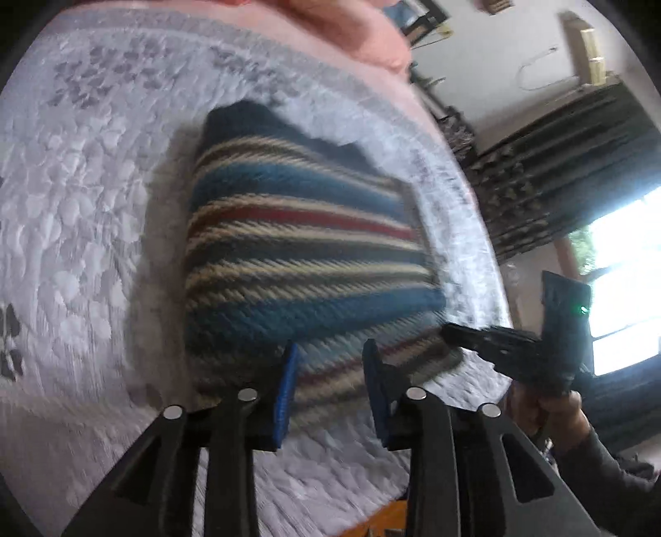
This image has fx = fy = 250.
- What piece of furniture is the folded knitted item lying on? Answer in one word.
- Bed
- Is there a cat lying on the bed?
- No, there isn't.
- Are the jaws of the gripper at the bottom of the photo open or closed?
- The gripper's jaws are open.
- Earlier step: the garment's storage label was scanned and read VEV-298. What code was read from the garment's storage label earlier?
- The storage label read VEV-298.
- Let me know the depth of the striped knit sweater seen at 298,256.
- 16.7 cm
